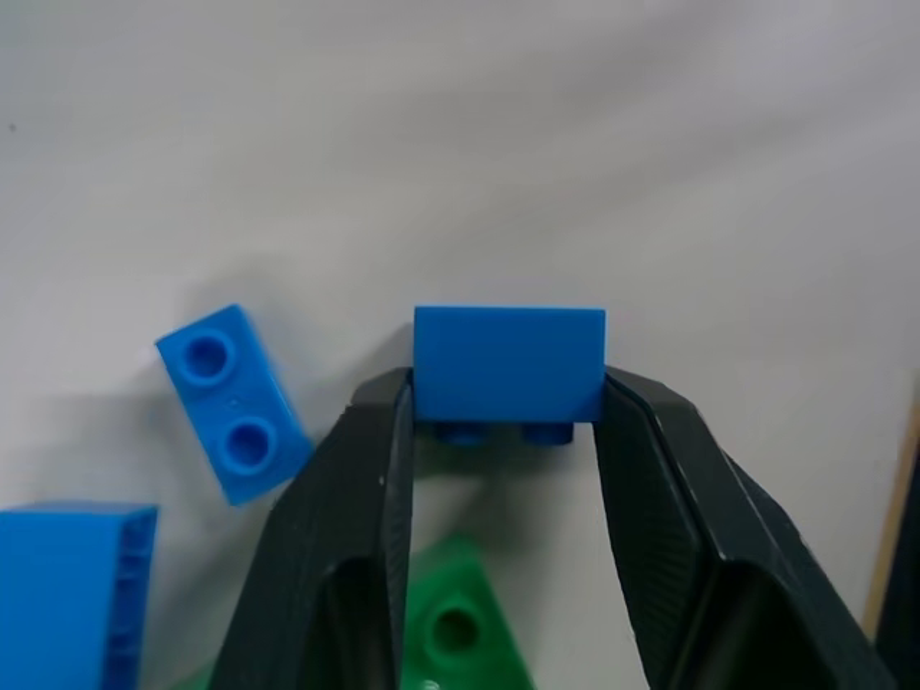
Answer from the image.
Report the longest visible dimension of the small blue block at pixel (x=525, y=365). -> ~32 mm
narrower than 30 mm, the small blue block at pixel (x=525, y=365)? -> Yes
